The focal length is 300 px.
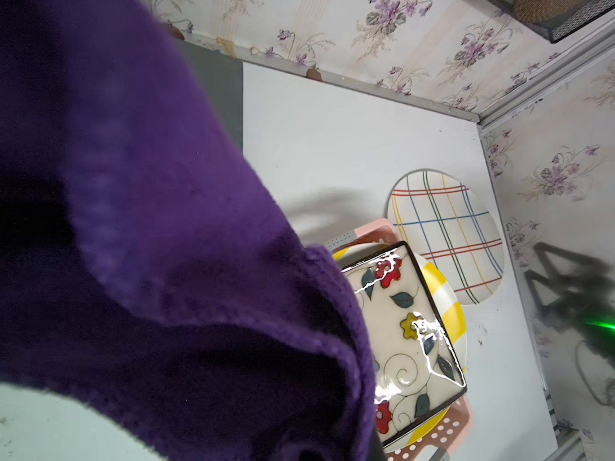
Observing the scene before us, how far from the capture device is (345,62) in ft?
1.820

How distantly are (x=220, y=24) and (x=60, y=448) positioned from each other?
19.82 inches

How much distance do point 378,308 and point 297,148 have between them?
0.258m

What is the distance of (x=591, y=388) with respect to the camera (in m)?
0.573

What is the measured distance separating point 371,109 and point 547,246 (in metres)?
0.526

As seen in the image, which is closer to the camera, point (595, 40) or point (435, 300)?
point (435, 300)

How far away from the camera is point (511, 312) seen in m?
0.597

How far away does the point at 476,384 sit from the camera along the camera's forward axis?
0.508 meters

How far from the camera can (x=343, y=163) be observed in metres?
0.510

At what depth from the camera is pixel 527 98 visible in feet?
2.230

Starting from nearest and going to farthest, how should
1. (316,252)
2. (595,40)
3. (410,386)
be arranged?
1. (316,252)
2. (410,386)
3. (595,40)

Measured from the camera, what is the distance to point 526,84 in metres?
0.671

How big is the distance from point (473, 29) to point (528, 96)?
0.280 m

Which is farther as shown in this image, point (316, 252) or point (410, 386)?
point (410, 386)

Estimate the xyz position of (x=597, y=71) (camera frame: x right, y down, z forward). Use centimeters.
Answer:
(60.9, -31.4, 56.9)

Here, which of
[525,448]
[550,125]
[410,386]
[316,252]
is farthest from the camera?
[550,125]

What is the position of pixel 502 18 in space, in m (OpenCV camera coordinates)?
(0.344, -0.348, 0.499)

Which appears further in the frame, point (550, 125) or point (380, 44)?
point (550, 125)

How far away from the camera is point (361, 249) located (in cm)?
39.5

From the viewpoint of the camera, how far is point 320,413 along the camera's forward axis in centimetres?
8.1

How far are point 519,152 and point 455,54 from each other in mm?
318

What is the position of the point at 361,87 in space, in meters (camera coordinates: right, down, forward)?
(0.111, -0.264, 0.596)

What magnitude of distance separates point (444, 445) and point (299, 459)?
0.404 meters
